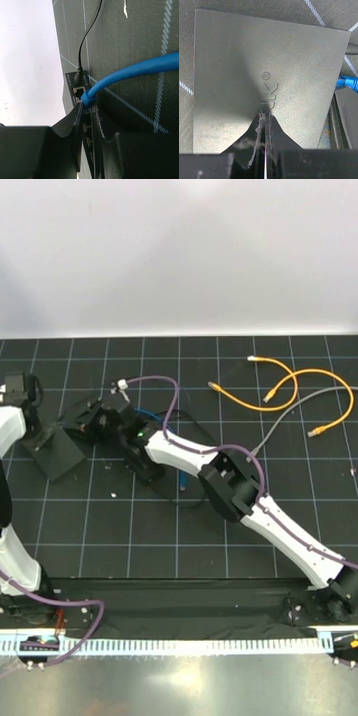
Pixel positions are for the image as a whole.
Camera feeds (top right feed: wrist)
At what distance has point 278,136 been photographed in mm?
102

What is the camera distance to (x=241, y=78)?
144 mm

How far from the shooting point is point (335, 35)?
0.144 meters

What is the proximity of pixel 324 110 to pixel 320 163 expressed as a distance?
132 millimetres

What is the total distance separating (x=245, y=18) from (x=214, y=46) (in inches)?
1.04

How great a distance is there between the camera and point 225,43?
134mm

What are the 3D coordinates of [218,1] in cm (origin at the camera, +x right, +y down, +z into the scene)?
(-3.3, -5.8, 14.0)

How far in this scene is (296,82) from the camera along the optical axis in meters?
0.149

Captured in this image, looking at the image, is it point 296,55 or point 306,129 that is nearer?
point 296,55

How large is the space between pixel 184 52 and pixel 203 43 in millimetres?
24

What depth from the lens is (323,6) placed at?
0.155 m

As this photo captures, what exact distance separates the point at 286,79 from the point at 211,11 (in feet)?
0.211

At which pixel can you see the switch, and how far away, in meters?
(258, 67), 0.142 meters

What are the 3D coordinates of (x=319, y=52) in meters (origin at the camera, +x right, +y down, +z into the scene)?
(0.035, -0.025, 0.145)

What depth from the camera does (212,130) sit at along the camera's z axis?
0.508 ft

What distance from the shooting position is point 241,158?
0.245 feet
